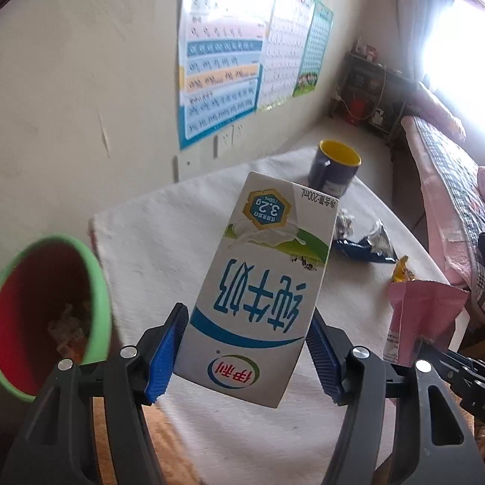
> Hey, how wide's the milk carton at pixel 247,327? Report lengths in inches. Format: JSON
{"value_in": 1.9}
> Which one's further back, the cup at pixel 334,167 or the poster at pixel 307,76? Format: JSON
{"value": "poster"}
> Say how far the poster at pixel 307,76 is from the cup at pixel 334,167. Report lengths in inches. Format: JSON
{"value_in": 40.0}
